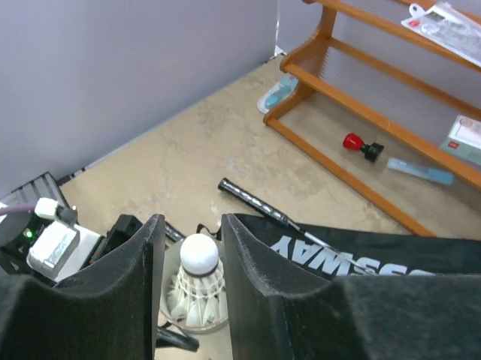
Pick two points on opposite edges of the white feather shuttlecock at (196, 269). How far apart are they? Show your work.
True size ≈ 6.5 cm
Endpoints: (196, 234), (196, 326)
Size in pixels = 326 − 234 = 92 px
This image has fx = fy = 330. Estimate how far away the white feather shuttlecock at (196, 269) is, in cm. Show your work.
Distance from the camera = focal length × true size / size in pixels = 330 × 6.5 / 92 = 23.3 cm
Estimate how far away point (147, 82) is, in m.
0.80
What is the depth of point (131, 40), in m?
0.70
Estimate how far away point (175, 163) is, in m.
0.78
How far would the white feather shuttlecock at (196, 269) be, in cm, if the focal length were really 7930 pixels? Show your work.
Distance from the camera = focal length × true size / size in pixels = 7930 × 6.5 / 92 = 560.3 cm
